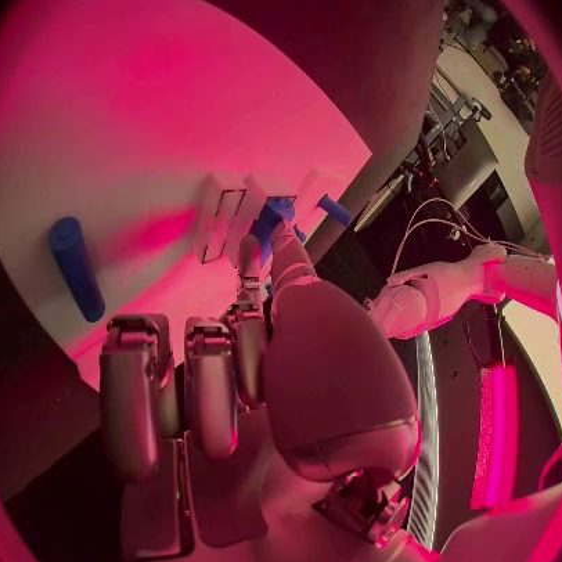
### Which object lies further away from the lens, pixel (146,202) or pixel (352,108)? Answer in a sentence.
Comparing how far pixel (146,202) and pixel (352,108) are from the camera, the farther is pixel (352,108).

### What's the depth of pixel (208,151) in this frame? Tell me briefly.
Pixel (208,151) sits 8.3 cm from the camera.

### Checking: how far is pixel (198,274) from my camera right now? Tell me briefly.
The camera depth at pixel (198,274) is 16.1 cm.

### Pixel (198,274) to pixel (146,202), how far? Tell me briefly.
The distance separating pixel (198,274) and pixel (146,202) is roughly 9.1 cm.

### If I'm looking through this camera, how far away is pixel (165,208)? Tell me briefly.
In camera coordinates, pixel (165,208) has a depth of 8.6 cm.

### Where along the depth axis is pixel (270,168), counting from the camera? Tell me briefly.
Pixel (270,168) is at a depth of 12.9 cm.

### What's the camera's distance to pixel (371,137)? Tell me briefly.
The image puts pixel (371,137) at a depth of 22.0 cm.

